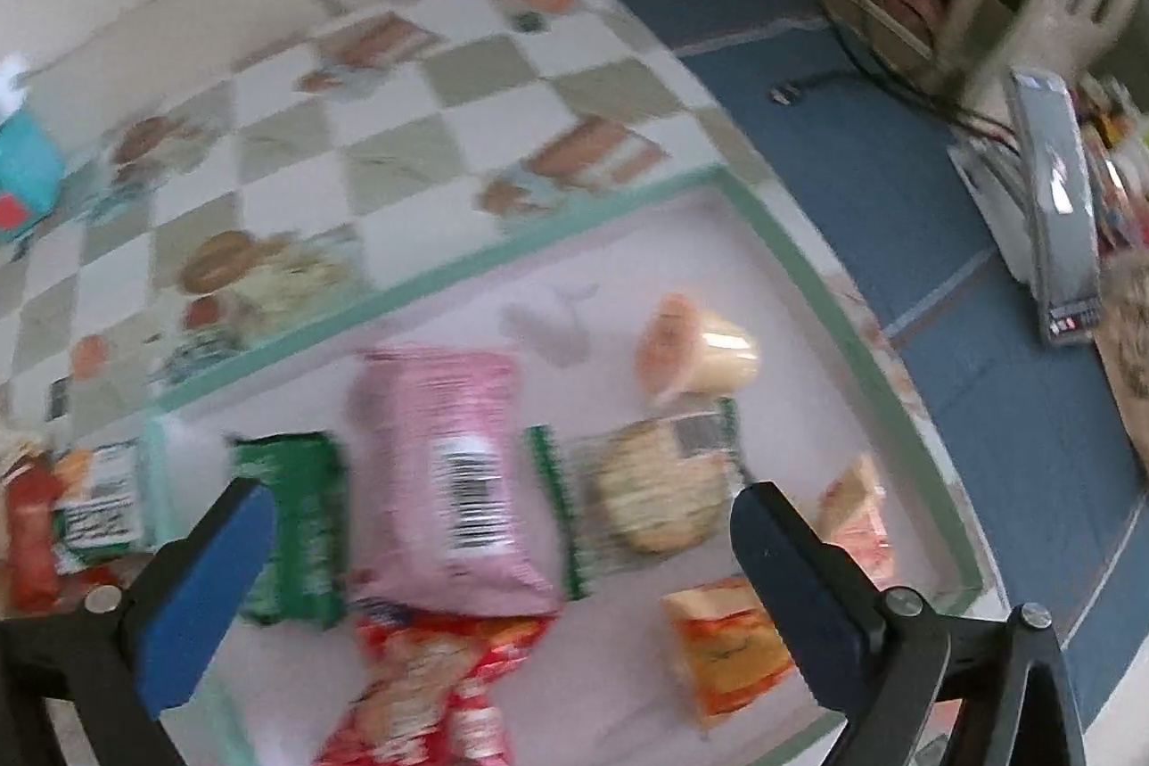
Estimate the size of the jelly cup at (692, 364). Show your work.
True span ≈ 3.5 cm
Edge pixels: (672, 400), (720, 315)
Span in pixels = √((720 − 672)² + (400 − 315)²) = 98 px
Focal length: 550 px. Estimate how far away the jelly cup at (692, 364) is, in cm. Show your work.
Depth = focal length × true span ÷ span in pixels = 550 × 3.5 ÷ 98 = 19.6 cm
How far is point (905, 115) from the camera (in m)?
0.282
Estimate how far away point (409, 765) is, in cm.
12.5
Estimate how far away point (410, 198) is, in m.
0.275
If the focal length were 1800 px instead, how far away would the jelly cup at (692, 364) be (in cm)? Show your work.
Depth = focal length × true span ÷ span in pixels = 1800 × 3.5 ÷ 98 = 64.3 cm
